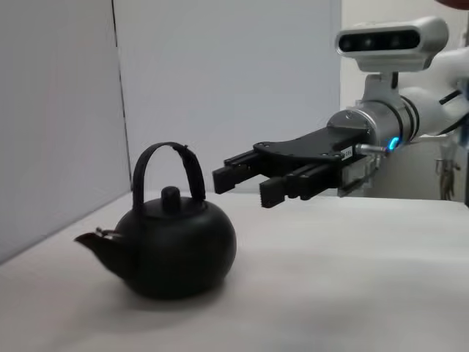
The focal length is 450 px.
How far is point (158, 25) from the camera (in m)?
0.782
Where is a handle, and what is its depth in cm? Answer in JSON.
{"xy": [189, 159], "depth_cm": 48.8}
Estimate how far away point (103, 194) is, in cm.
78.5
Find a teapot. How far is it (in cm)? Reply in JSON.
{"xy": [170, 248], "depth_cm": 42.8}
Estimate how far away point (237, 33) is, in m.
0.754
